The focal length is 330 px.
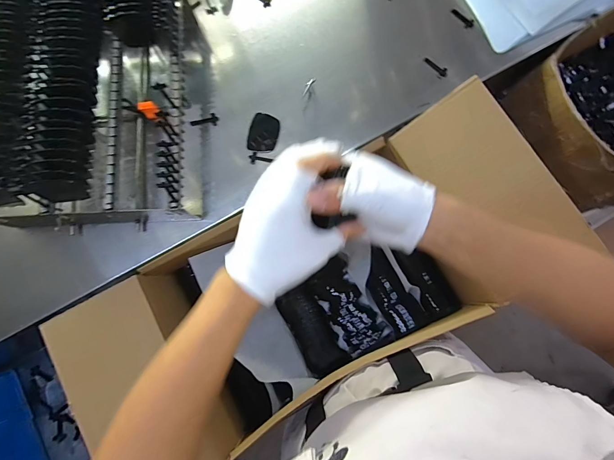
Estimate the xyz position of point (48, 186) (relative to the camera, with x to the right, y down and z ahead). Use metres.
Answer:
(-0.297, -0.051, 0.394)

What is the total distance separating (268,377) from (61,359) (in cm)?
25.4

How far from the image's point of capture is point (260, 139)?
56.9cm

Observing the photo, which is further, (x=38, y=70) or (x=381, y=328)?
(x=381, y=328)

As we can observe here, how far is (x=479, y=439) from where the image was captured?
7.31 inches

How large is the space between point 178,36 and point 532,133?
1.880ft

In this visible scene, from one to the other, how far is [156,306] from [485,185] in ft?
1.51

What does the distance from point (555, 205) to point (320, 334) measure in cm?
36.7

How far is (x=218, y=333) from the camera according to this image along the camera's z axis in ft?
0.88

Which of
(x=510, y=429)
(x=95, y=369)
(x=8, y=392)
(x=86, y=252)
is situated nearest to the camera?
(x=510, y=429)

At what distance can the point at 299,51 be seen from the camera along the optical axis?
1.562 feet

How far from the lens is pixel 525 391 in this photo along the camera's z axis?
0.21 m

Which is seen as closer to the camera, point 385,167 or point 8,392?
point 385,167

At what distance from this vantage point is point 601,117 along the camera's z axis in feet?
1.71

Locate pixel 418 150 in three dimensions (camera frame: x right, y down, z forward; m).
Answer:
(0.155, -0.111, 0.442)

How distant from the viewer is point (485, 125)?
397mm

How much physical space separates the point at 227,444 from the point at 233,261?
0.952ft

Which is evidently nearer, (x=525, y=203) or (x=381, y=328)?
(x=525, y=203)

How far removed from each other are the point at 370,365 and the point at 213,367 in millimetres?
231

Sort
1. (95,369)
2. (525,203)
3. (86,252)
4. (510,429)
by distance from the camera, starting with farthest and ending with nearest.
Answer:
(86,252) → (95,369) → (525,203) → (510,429)

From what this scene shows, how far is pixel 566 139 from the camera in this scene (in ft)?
1.57

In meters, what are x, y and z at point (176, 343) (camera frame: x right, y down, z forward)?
(-0.102, 0.089, 0.268)

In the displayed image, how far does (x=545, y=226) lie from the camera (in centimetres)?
37.3
